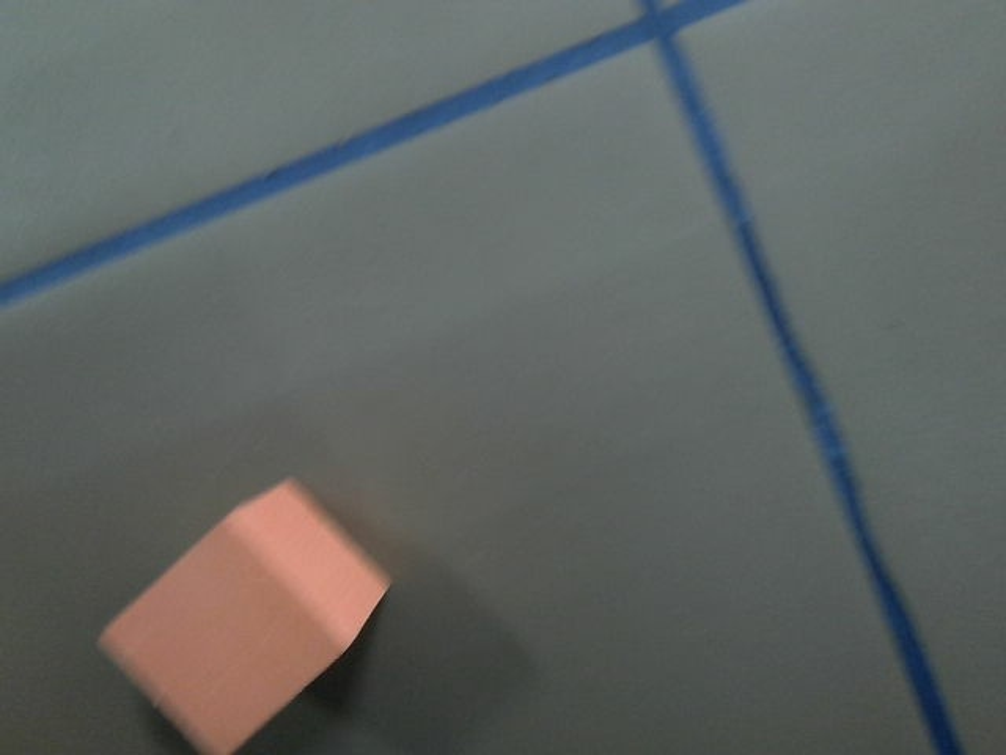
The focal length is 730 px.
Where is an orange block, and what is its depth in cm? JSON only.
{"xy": [274, 593], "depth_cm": 23.9}
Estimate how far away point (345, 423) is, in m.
0.30
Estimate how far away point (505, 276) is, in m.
0.29
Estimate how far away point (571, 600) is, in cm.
29.4
